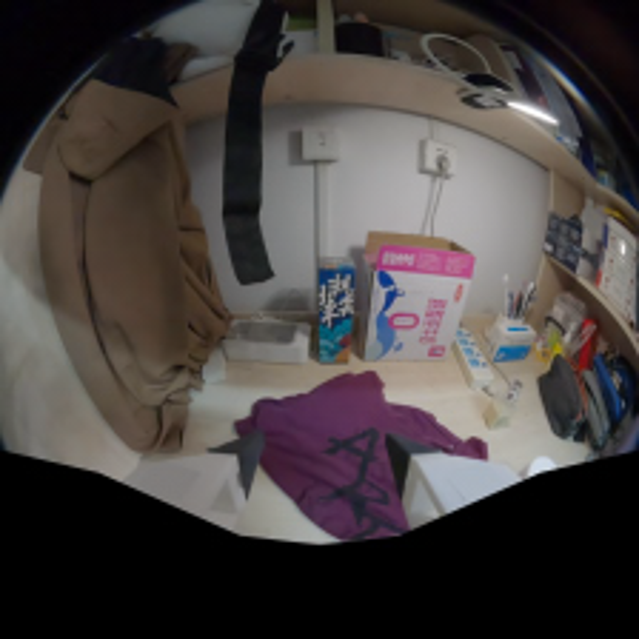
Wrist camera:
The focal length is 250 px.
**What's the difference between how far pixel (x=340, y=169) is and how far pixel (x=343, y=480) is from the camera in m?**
roughly 0.192 meters

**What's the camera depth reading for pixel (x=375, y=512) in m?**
roughly 0.275 meters

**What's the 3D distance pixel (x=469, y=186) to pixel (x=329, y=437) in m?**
roughly 0.687 meters

